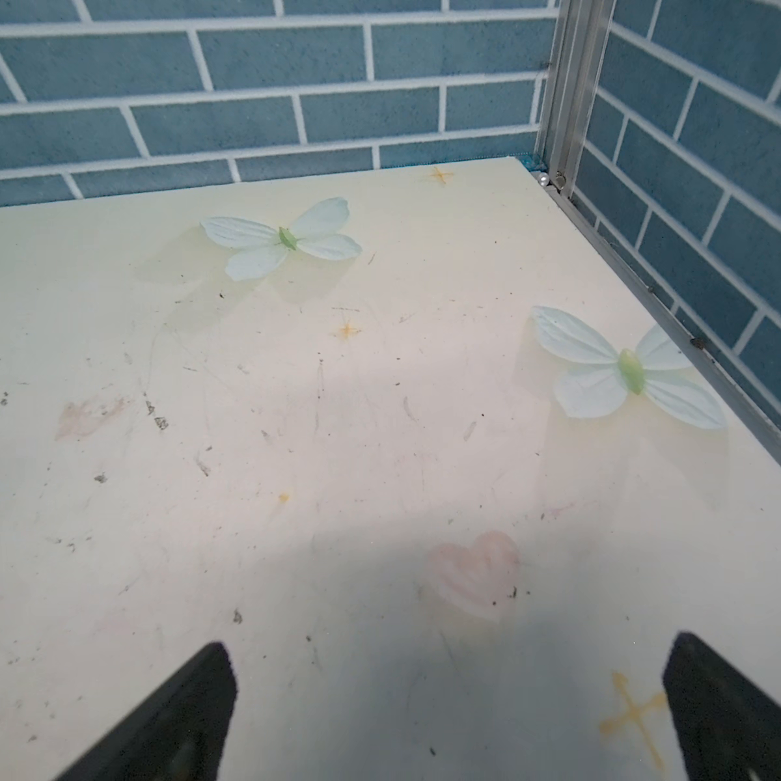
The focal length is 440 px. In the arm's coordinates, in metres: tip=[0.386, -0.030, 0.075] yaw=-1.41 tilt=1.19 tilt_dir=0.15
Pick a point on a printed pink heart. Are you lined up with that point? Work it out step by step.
Printed pink heart: at (473, 571)
Spot straight below the gripper: (435, 718)
Error right in the image ≈ 0.016 m
Error up in the image ≈ 0.046 m
Image right, in the arm's axes = (cos(yaw), sin(yaw)) = (cos(-1.41), sin(-1.41)) = (0.160, -0.987)
Image up, in the arm's axes = (-sin(yaw), cos(yaw)) = (0.987, 0.160)
Move = error right × image right + error up × image up = 0.016 × (0.160, -0.987) + 0.046 × (0.987, 0.160) = (0.048, -0.008) m
New position = tip + move = (0.386, -0.030) + (0.048, -0.008) = (0.434, -0.038) m
Length of the move = √(0.048² + (-0.008)²) = 0.049 m
Lined up (within 0.02 m)? 0.049 ≥ 0.02, so no
